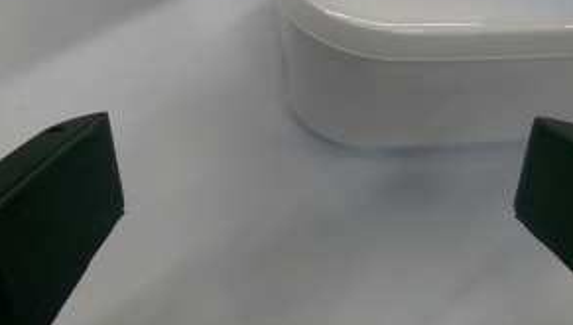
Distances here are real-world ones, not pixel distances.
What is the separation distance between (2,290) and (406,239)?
0.354 ft

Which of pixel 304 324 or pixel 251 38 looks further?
pixel 251 38

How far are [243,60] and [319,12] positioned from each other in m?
0.07

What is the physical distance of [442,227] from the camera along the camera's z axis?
0.451 feet

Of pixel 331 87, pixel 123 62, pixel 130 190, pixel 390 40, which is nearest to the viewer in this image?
pixel 390 40

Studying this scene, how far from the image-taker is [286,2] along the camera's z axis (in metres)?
0.10

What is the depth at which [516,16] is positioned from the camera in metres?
0.10

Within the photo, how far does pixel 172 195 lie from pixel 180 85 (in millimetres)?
45

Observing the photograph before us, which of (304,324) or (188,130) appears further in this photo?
(188,130)

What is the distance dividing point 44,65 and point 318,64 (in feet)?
0.38

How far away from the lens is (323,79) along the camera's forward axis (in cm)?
12.2

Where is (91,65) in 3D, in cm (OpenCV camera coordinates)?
(-7.7, -3.8, 16.7)

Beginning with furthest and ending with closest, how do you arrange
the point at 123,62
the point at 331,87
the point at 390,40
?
the point at 123,62
the point at 331,87
the point at 390,40

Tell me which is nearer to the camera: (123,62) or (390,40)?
(390,40)

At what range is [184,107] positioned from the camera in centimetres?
15.8

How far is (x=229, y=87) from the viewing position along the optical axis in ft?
0.53

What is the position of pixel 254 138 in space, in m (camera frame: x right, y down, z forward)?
(-0.011, -0.009, 0.152)

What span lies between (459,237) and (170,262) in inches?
3.58

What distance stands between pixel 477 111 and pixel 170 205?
103mm

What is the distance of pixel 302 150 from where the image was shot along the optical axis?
15.0 cm

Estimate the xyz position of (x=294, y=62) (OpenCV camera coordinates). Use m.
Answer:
(0.002, -0.030, 0.127)

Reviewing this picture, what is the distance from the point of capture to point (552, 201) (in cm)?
8.6

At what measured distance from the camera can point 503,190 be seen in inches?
5.65
